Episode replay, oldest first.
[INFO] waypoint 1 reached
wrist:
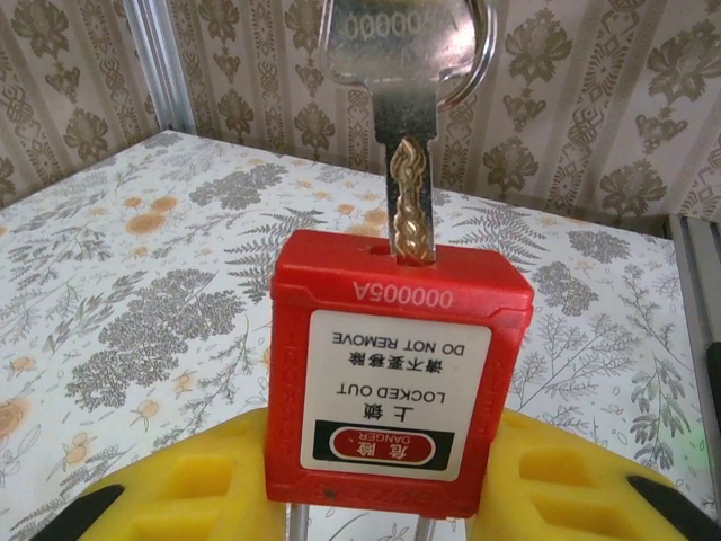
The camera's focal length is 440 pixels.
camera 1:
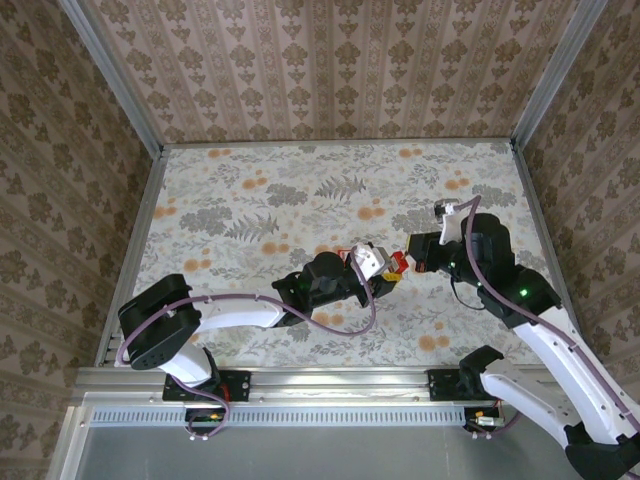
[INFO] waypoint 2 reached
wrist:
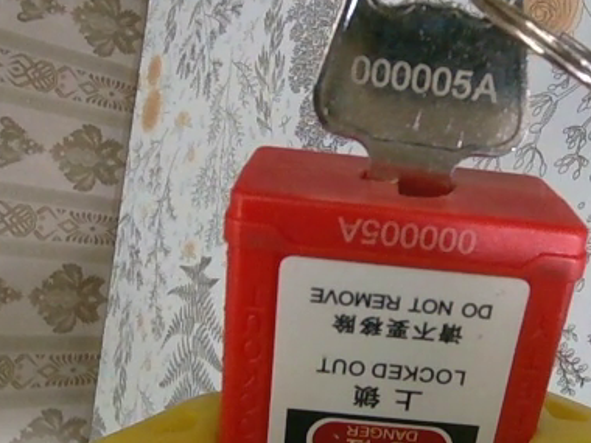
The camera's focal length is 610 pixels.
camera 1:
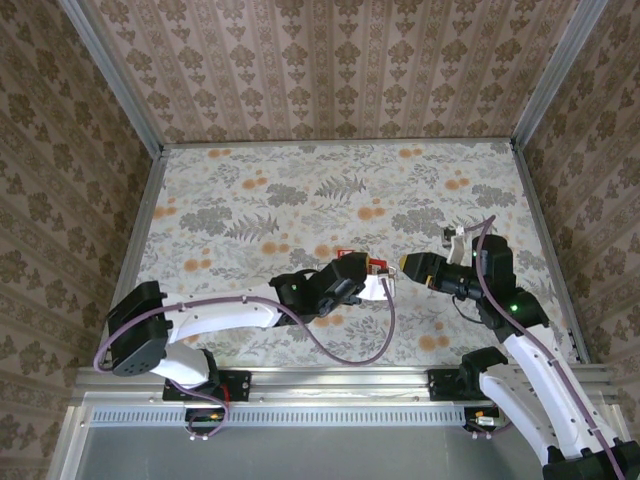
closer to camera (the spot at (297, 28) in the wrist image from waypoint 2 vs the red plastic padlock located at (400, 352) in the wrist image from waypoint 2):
red plastic padlock located at (400, 352) in the wrist image from waypoint 2
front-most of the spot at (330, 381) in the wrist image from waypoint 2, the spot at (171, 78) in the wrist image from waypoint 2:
spot at (330, 381) in the wrist image from waypoint 2
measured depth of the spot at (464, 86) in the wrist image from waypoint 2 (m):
0.06
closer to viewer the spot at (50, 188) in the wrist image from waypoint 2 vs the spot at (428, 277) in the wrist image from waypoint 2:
spot at (428, 277) in the wrist image from waypoint 2
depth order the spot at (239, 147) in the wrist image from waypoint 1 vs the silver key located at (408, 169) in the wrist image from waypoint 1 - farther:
spot at (239, 147) in the wrist image from waypoint 1
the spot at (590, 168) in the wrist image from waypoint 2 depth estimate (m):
0.24
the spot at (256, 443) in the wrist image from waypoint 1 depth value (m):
0.08
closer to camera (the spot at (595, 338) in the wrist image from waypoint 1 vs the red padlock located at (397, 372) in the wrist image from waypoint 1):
red padlock located at (397, 372) in the wrist image from waypoint 1
